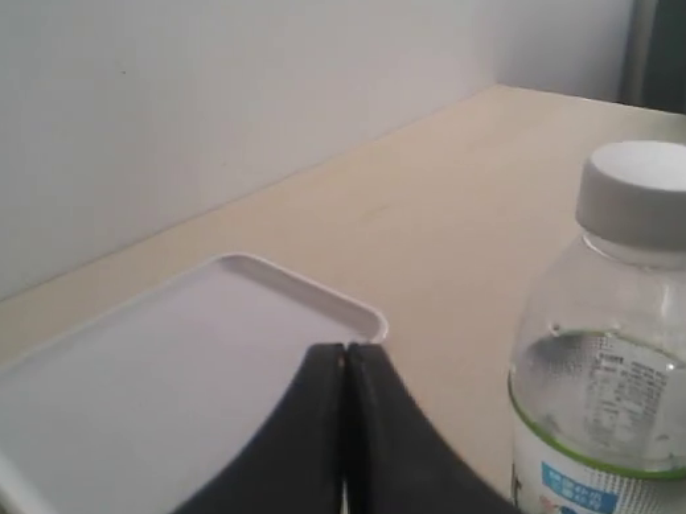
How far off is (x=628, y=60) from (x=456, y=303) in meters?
1.19

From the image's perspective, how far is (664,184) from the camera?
0.575 feet

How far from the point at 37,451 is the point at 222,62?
1.315 feet

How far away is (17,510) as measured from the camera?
382mm

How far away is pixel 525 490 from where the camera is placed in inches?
9.38

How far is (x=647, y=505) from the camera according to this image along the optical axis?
20.8cm

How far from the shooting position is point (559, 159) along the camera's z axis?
76.9 centimetres

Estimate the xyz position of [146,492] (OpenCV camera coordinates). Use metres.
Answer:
(-0.116, 0.138, 0.396)

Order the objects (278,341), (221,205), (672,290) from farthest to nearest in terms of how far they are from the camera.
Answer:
(221,205) → (278,341) → (672,290)

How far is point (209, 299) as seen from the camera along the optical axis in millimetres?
567

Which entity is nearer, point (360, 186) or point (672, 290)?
point (672, 290)

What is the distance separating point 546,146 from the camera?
31.84 inches

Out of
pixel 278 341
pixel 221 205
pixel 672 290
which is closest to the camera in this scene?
pixel 672 290

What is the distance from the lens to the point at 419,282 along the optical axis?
55.8 cm

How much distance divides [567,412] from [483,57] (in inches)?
34.85

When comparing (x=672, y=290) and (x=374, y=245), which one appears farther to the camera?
(x=374, y=245)

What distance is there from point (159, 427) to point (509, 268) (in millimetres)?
311

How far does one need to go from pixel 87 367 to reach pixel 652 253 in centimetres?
42.9

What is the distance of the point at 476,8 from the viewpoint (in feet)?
3.10

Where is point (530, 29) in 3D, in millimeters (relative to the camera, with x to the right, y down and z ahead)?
(315, -382, 1077)

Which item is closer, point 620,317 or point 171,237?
point 620,317

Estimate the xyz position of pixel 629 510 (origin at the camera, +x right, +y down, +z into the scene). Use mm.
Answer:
(90, 79, 210)

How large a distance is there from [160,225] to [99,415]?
0.26 m
